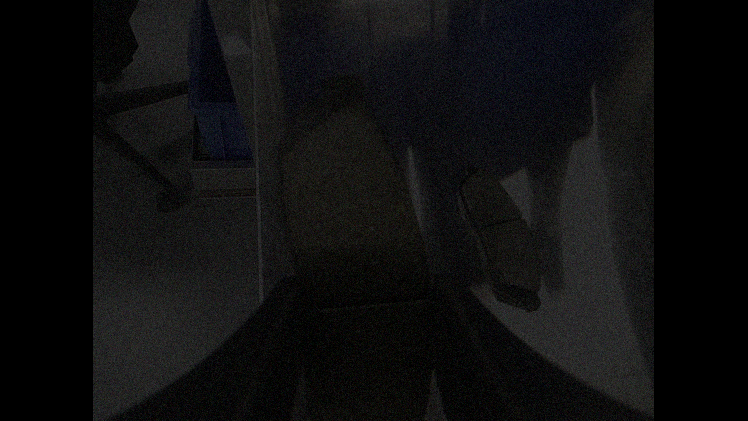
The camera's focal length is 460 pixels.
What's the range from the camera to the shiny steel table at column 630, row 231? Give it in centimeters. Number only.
34.1
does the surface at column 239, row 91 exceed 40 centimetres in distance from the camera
yes
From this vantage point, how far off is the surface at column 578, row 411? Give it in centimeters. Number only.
6.7
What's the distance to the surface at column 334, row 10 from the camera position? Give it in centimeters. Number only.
45.6
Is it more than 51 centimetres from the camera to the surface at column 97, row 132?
yes
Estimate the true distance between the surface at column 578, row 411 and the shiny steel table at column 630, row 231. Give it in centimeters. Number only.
31.7
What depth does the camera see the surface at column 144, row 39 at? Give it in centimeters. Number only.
156.1
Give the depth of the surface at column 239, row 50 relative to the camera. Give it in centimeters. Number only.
55.3
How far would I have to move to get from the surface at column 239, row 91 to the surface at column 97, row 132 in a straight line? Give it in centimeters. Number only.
77.1
